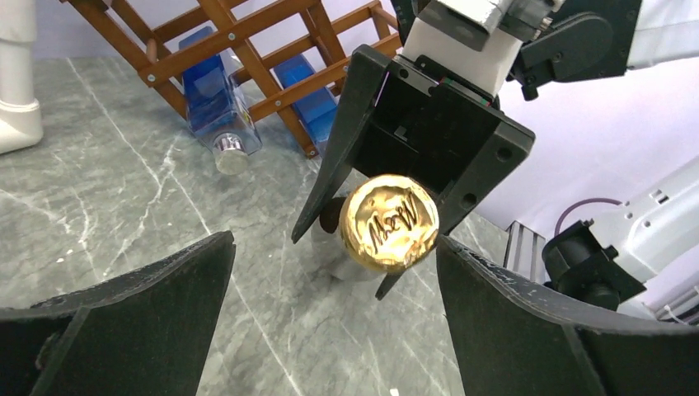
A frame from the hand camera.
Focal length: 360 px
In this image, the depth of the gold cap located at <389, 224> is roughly 10.5 centimeters.
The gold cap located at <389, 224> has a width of 3.0 centimeters.
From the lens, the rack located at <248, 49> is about 43.6 centimeters away.
